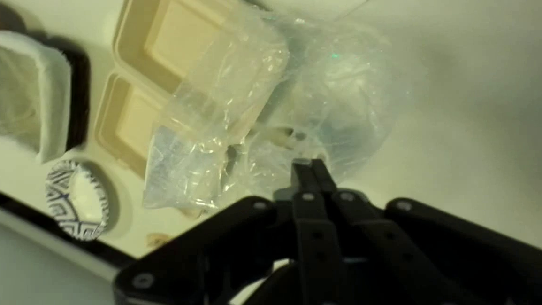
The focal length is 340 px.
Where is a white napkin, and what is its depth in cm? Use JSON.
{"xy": [26, 66], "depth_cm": 58.4}
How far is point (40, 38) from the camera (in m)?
0.609
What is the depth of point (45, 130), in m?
0.528
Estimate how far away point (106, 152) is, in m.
0.585
